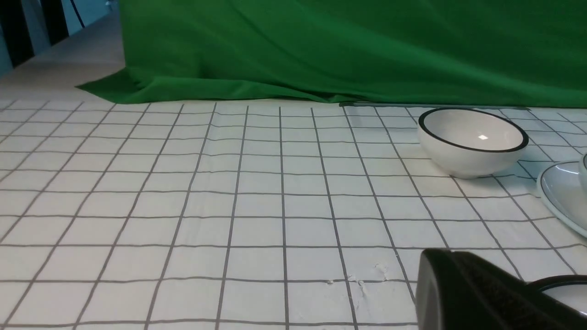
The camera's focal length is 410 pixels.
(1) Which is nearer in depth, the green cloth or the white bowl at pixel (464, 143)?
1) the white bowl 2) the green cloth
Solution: 1) the white bowl
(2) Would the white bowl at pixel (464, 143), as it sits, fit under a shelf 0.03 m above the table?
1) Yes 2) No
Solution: 2) No
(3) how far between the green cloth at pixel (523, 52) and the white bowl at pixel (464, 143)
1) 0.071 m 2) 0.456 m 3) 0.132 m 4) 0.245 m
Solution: 4) 0.245 m
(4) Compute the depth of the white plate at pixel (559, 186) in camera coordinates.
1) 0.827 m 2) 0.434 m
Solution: 2) 0.434 m
